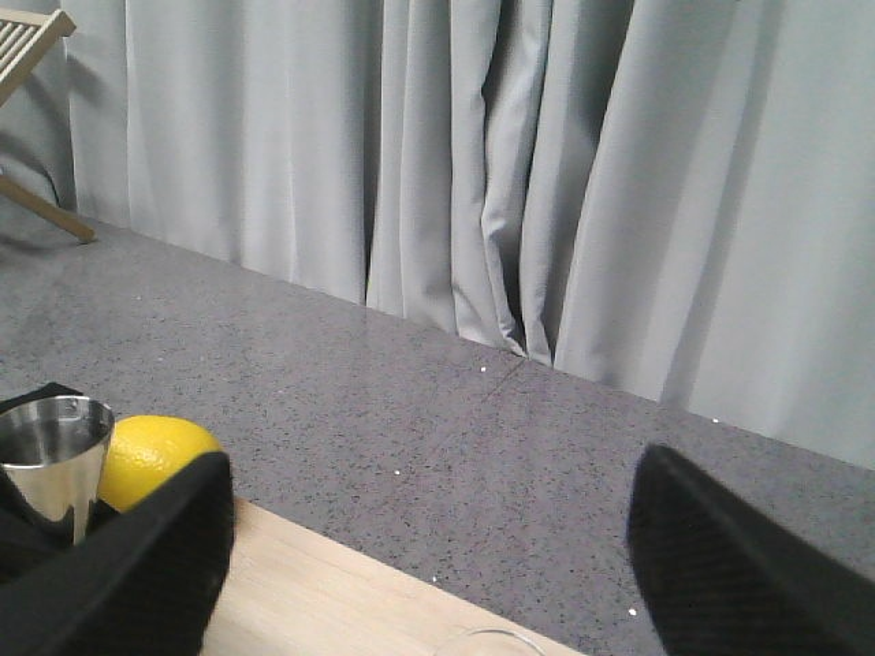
### How much further along its pointing direction must the tool tip go to reach the level of the lemon located at (151, 444) (centimetres)? No need to be exact. Tell me briefly.
About 23 centimetres, forward only.

